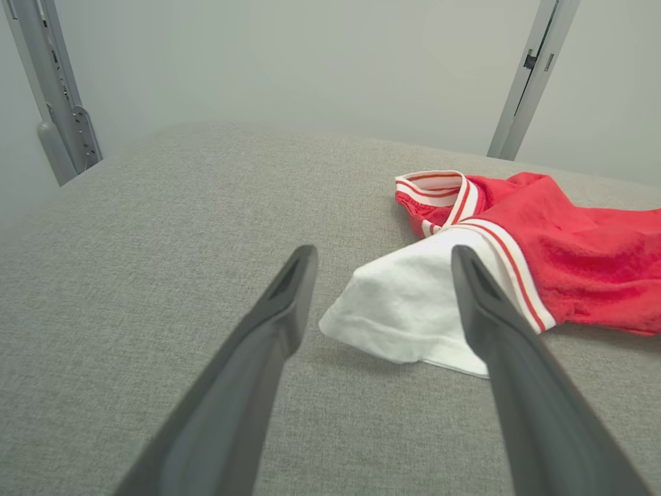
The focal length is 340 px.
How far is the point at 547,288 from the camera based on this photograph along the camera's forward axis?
0.208 meters

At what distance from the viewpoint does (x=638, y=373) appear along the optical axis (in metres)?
0.200

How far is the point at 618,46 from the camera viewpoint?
1.964 feet

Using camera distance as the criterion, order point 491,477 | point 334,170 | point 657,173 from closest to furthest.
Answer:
1. point 491,477
2. point 334,170
3. point 657,173

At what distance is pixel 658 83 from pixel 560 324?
80.1 cm

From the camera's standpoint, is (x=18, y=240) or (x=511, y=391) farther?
(x=18, y=240)

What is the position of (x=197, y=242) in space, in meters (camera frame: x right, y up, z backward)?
(-0.100, 0.004, -0.269)

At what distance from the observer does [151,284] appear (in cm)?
23.8

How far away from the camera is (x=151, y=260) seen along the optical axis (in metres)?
0.254

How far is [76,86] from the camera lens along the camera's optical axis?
78.8 centimetres

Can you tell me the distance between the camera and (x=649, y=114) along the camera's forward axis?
2.172 feet

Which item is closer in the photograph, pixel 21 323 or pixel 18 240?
pixel 21 323

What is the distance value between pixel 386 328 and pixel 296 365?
59mm

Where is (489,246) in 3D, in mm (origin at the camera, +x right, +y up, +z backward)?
(96, 1, -194)

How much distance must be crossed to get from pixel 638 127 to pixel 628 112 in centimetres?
4.9

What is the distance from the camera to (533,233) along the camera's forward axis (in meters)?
0.210

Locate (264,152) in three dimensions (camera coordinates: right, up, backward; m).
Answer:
(-0.078, 0.113, -0.406)

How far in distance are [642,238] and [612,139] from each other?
2.252 ft

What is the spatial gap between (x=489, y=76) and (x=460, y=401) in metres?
0.715

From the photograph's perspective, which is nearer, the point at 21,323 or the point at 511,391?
the point at 511,391

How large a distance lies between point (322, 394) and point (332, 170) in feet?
0.816

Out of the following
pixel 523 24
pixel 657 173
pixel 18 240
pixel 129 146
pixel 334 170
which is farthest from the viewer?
pixel 657 173

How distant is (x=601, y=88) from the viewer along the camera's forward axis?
65.0 centimetres
